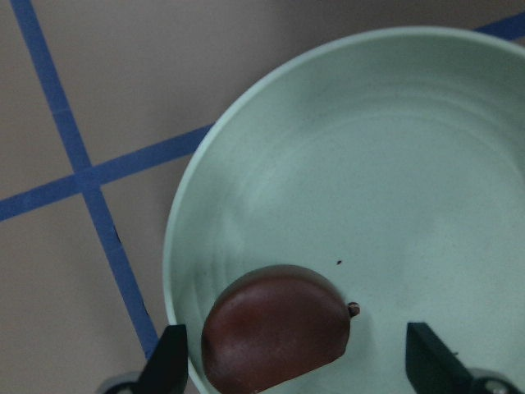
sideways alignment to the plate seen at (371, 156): 3.5 centimetres right
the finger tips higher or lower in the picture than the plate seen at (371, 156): lower
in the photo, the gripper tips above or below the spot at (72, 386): above
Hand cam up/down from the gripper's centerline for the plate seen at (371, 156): up
